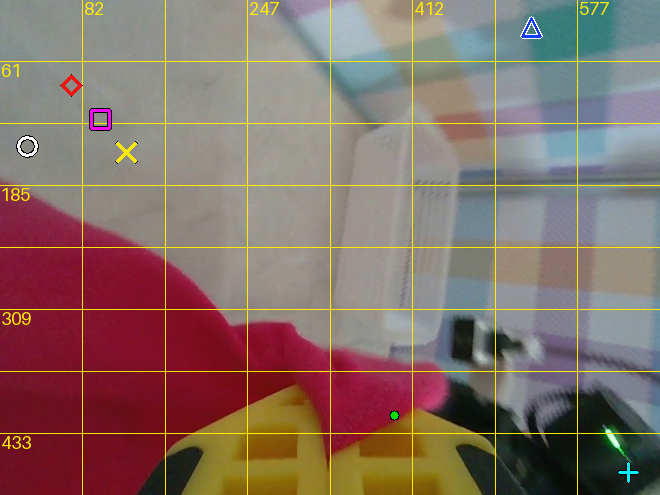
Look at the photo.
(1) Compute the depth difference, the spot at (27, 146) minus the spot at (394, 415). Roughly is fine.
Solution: 21 centimetres farther.
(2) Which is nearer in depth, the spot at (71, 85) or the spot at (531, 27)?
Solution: The spot at (71, 85) sits closer.
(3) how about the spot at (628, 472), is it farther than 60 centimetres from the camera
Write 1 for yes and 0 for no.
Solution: 0
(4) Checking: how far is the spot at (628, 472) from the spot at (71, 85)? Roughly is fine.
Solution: Close to 50 centimetres.
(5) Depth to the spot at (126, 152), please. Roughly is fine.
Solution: About 34 centimetres from the camera.
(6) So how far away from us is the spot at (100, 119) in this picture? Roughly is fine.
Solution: I'd estimate 32 centimetres.
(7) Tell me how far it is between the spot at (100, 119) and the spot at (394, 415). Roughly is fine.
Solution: The distance is about 34 centimetres.
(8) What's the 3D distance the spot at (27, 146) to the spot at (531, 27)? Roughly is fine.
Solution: About 52 centimetres, straight-line.
